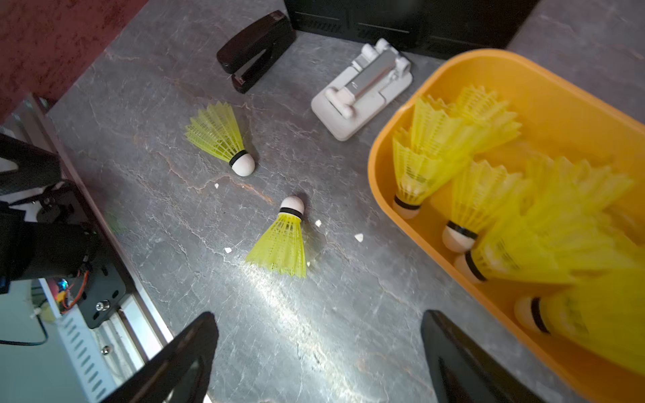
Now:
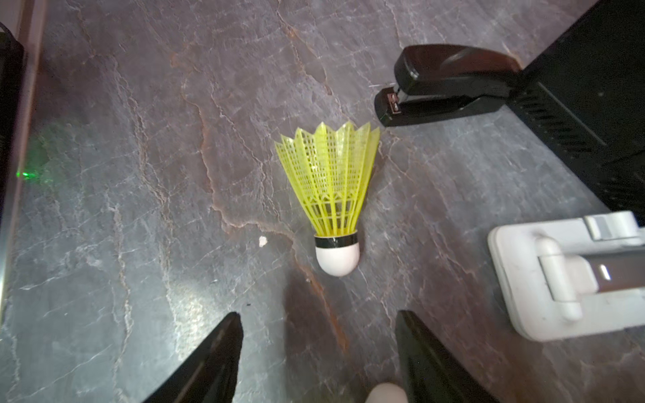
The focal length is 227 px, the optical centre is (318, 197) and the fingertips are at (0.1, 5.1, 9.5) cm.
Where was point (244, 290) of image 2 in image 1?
[219, 209]
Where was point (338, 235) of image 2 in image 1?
[233, 155]
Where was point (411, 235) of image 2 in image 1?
[279, 135]
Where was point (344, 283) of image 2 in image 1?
[258, 177]
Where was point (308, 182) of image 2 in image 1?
[205, 143]
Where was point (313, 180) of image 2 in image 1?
[206, 141]
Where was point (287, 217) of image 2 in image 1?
[221, 168]
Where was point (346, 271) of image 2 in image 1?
[251, 169]
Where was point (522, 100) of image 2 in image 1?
[300, 22]
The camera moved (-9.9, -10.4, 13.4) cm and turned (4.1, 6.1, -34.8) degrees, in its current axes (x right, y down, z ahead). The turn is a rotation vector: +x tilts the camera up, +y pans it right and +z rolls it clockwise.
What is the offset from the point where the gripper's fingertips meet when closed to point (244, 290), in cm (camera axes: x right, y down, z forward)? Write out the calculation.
In image 1: (219, 209)
Lens distortion: small
With the camera's turn undone = (219, 209) rotated by (-4.1, -6.1, 34.8) degrees = (197, 156)
Disparity in y = 156 - 290 = -134 px
Pixels from centre = 156 - 197 = -41 px
Depth = (focal length * move down - pixels from centre * move ahead) / disparity = (227 * (-10.4) - (-41) * 13.4) / (-134) = (-2360.8 - (-549.4)) / (-134) = -1811.4 / (-134) = 13.5 cm
Right of the camera ≈ -4.4 cm
Down from the camera ≈ 5.2 cm
Offset = (right, down, depth) - fingertips = (-4.4, 5.2, 13.5) - (0.1, 5.1, 9.5) = (-4.5, 0.1, 4.0) cm
If I closed now, would that point be between the fingertips? no
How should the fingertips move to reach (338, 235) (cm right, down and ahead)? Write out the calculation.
In image 1: (233, 155)
Lens distortion: small
With the camera's turn undone = (233, 155) rotated by (-4.1, -6.1, 34.8) degrees = (244, 121)
Disparity in y = 121 - 235 = -114 px
Pixels from centre = 121 - 197 = -76 px
Depth = (focal length * move down - pixels from centre * move ahead) / disparity = (227 * (-10.4) - (-76) * 13.4) / (-114) = (-2360.8 - (-1018.4)) / (-114) = -1342.4 / (-114) = 11.8 cm
Right of the camera = (x - centre x) * depth / focal length = (338 - 318) * 11.8 / 227 = 1.0 cm
Down from the camera = (y - centre y) * depth / focal length = (235 - 197) * 11.8 / 227 = 2.0 cm
Offset = (right, down, depth) - fingertips = (1.0, 2.0, 11.8) - (0.1, 5.1, 9.5) = (0.9, -3.1, 2.3) cm
If I closed now, would that point be between the fingertips? no
